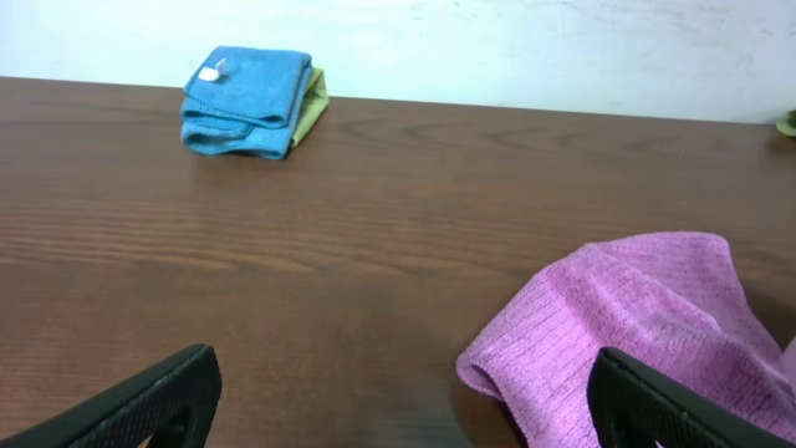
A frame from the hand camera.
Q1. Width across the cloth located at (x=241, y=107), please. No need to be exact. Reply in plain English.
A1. The physical width of the cloth located at (x=241, y=107) comes out to 0.12 metres.

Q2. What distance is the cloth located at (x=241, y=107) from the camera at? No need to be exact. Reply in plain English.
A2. The image puts the cloth located at (x=241, y=107) at a depth of 0.43 metres.

